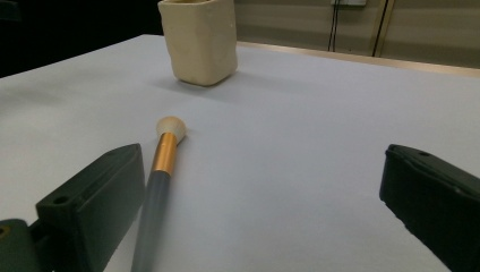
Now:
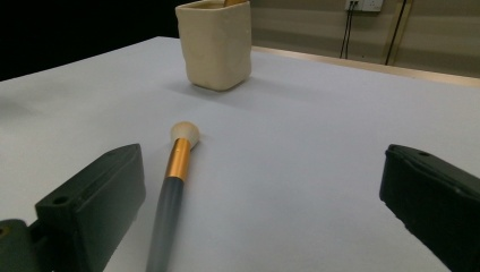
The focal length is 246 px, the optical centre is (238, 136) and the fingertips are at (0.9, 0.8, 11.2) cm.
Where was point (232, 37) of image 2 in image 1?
[216, 31]
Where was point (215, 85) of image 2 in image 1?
[202, 80]
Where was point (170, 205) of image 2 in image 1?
[156, 200]
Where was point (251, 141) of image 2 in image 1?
[239, 134]
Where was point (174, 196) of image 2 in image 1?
[161, 191]
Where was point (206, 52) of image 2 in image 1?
[191, 47]
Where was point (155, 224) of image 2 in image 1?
[142, 219]
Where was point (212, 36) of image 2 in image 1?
[195, 31]
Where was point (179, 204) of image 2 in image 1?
[166, 199]
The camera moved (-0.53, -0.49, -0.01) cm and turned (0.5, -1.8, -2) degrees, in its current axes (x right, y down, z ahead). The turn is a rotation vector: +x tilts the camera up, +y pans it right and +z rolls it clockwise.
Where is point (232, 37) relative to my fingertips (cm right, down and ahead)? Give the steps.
Same point in image 1: (216, 31)
Lens distortion: small
With the camera's turn undone = (216, 31) rotated by (-0.5, 1.8, 2) degrees = (227, 33)
Parallax in x = 227 - 232 = -5 px, too small to triangulate
Estimated depth ≈ 31.6 cm
Right of the camera = (x - centre x) · depth / focal length = (232 - 238) · 31.6 / 246 = -0.8 cm
Down from the camera = (y - centre y) · depth / focal length = (37 - 136) · 31.6 / 246 = -12.7 cm
Offset = (right, down, depth) - fingertips = (-0.8, -12.7, 31.6) - (0.9, 0.8, 11.2) = (-1.7, -13.5, 20.4) cm
Between the fingers? no
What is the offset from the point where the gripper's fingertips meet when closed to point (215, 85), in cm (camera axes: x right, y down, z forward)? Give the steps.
Same point in image 1: (202, 80)
Lens distortion: small
With the camera's turn undone = (202, 80) rotated by (-0.5, 1.8, 2) degrees = (212, 81)
Parallax in y = 81 - 85 = -4 px, too small to triangulate
Estimated depth ≈ 34.7 cm
Right of the camera = (x - centre x) · depth / focal length = (215 - 238) · 34.7 / 246 = -3.2 cm
Down from the camera = (y - centre y) · depth / focal length = (85 - 136) · 34.7 / 246 = -7.2 cm
Offset = (right, down, depth) - fingertips = (-3.2, -7.2, 34.7) - (0.9, 0.8, 11.2) = (-4.1, -8.0, 23.5) cm
Between the fingers? no
